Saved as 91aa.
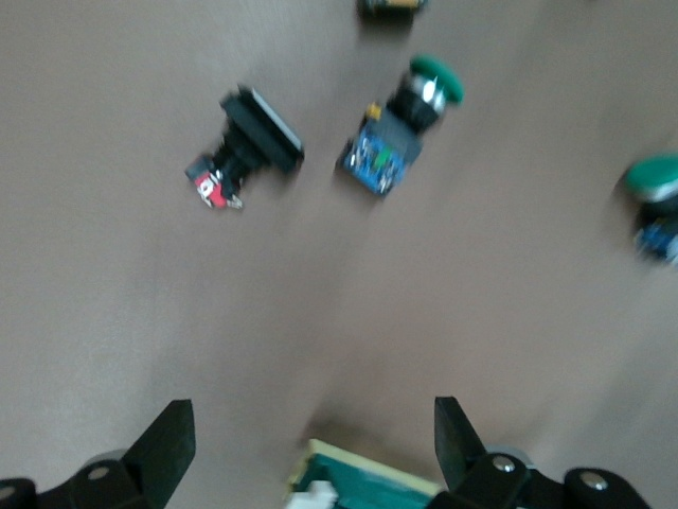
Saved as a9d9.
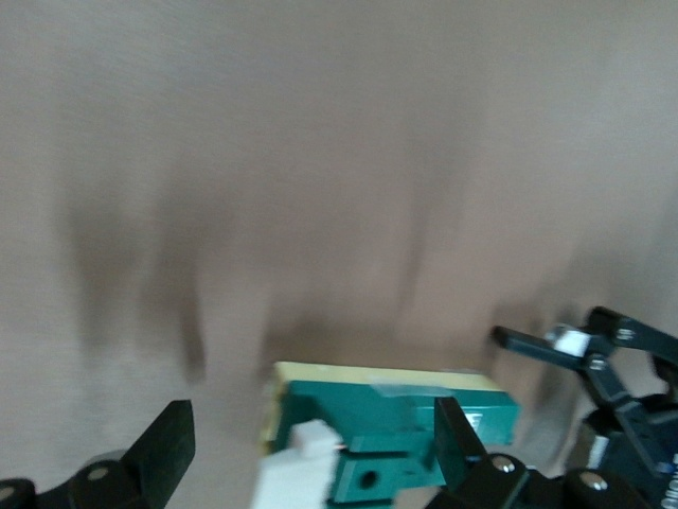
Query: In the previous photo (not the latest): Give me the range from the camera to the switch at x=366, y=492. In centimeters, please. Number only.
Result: 27.4
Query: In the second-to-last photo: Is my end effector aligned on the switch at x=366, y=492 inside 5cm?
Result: No
